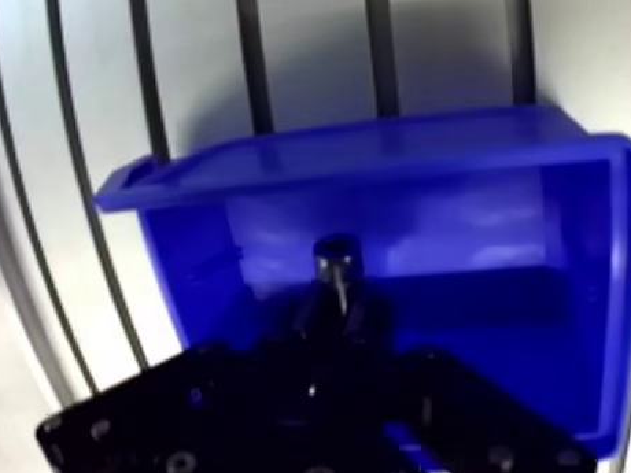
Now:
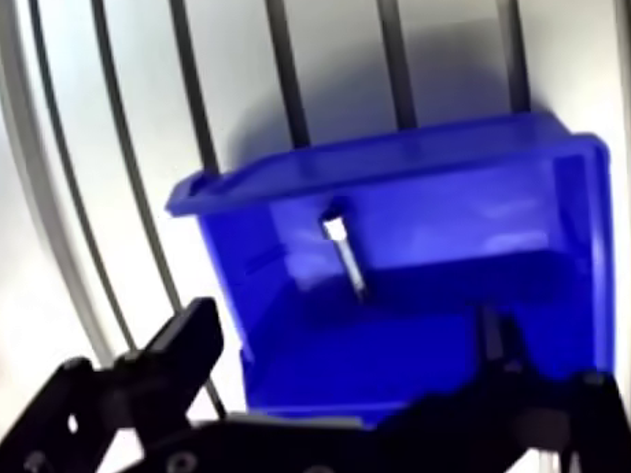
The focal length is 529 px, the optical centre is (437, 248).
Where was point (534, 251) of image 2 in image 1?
[529, 267]
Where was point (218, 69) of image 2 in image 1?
[175, 41]
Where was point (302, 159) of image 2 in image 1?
[264, 147]
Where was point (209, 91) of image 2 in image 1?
[163, 67]
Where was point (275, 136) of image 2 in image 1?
[234, 119]
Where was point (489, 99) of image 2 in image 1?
[487, 87]
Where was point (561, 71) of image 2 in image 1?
[574, 59]
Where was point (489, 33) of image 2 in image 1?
[491, 10]
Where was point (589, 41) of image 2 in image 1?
[607, 27]
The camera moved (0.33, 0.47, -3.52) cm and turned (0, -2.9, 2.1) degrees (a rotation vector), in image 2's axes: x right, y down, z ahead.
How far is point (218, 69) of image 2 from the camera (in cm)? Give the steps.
In image 1: (175, 41)
Lens distortion: too large to triangulate
Depth by eye ~ 22.0 cm
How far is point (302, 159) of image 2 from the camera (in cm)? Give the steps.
In image 1: (264, 147)
Lens distortion: too large to triangulate
Depth by eye ~ 21.0 cm
